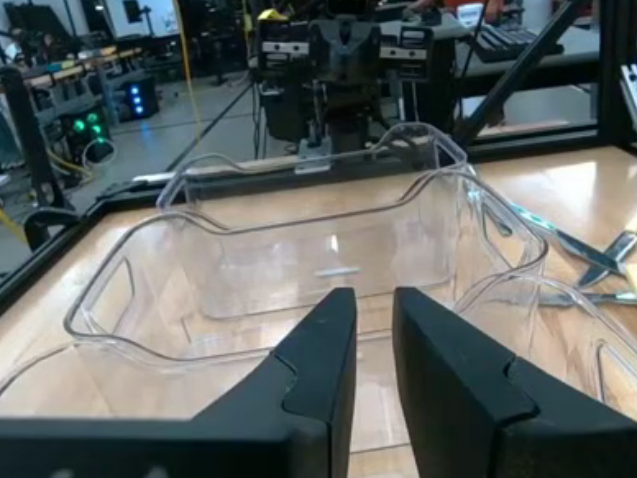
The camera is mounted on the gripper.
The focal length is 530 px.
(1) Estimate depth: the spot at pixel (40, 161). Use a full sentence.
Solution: The z-distance from the camera to the spot at pixel (40, 161) is 370.3 centimetres.
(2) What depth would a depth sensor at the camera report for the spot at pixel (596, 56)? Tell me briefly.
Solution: The depth at the spot at pixel (596, 56) is 77.1 centimetres.
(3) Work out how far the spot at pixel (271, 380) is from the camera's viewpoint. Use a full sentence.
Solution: From the viewpoint of this photo, the spot at pixel (271, 380) is 6.8 centimetres away.
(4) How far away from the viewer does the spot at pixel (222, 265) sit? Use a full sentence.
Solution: The spot at pixel (222, 265) is at a depth of 46.3 centimetres.
